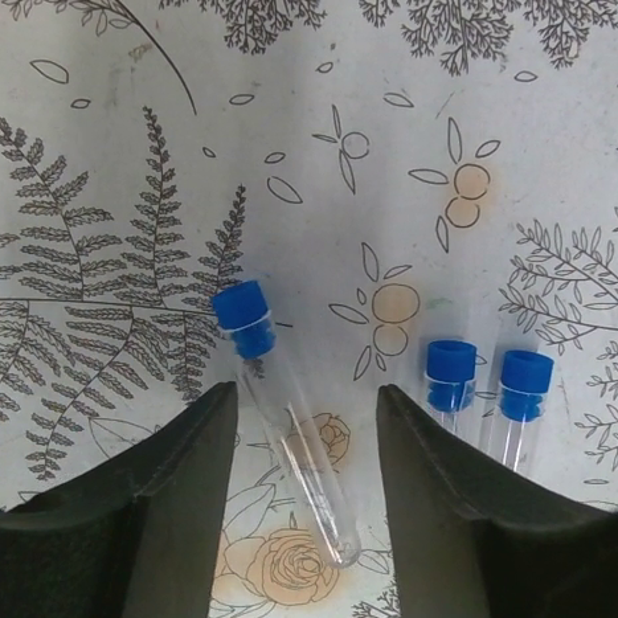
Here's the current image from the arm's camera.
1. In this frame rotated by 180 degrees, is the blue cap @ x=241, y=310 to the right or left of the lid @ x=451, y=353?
Right.
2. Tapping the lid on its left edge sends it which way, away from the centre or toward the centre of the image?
Away from the centre.
